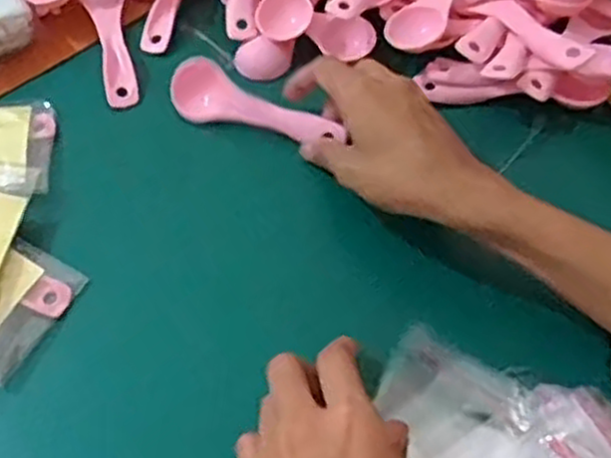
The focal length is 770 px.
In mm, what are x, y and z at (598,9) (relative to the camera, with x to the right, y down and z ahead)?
(187, -142, 503)

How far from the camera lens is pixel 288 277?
0.426m

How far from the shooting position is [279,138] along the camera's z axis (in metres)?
0.459

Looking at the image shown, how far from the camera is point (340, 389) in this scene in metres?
0.325

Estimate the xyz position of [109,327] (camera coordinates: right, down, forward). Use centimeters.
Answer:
(-10.6, 5.3, 41.0)

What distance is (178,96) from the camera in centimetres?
46.2

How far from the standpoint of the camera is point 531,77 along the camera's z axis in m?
0.461

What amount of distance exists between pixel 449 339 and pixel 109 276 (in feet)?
0.600

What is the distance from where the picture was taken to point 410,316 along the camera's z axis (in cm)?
41.3

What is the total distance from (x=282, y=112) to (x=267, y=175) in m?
0.041

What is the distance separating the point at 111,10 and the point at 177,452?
285mm

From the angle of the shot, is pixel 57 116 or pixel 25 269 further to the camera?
pixel 57 116

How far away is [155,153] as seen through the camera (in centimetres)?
45.8

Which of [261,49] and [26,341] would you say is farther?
[261,49]

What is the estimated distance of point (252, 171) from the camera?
44.9 centimetres

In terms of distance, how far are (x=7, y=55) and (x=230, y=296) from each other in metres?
0.227

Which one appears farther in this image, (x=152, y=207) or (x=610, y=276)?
(x=152, y=207)

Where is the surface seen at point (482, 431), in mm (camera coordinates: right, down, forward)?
(81, 93, 373)

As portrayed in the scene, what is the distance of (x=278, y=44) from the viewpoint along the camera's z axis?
484mm

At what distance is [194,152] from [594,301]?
0.757 ft

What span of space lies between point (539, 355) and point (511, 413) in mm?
34

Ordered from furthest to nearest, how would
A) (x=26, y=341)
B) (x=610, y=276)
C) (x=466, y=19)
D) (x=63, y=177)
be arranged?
1. (x=466, y=19)
2. (x=63, y=177)
3. (x=26, y=341)
4. (x=610, y=276)

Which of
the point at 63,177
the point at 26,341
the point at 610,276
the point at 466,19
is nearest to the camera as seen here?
the point at 610,276
